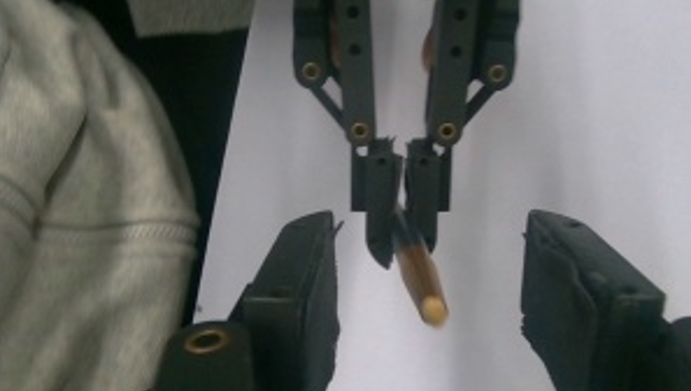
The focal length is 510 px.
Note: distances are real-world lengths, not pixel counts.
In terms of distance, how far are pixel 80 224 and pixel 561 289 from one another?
26.9 centimetres

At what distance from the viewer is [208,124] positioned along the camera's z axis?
363mm

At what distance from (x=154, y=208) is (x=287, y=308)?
0.232m

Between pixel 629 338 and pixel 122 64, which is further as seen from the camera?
pixel 122 64

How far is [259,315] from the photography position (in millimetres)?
74

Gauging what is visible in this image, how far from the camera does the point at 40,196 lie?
24.5cm

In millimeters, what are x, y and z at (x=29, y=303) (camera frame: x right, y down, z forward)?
(-152, 53, 255)

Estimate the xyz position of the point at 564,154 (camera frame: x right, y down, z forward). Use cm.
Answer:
(11.2, -2.1, 25.1)

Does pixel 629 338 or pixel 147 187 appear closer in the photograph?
pixel 629 338

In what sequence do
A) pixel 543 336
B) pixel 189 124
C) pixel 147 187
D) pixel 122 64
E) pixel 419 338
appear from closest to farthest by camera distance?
pixel 543 336
pixel 419 338
pixel 147 187
pixel 122 64
pixel 189 124

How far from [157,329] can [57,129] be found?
11.1 cm

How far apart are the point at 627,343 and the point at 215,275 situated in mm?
204

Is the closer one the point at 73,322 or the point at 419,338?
the point at 419,338

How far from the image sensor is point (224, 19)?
1.178m

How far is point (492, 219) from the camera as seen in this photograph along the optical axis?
0.242 meters

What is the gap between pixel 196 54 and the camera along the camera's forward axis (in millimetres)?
399

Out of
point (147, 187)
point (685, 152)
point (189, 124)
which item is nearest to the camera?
point (685, 152)

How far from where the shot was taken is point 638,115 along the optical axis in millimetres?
255

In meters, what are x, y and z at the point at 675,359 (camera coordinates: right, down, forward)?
(0.042, 0.021, 0.059)

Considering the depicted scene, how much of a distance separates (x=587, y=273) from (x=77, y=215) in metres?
0.275

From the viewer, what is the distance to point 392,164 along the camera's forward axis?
0.509ft

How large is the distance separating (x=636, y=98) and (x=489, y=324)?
0.478 ft

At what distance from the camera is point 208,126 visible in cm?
36.1
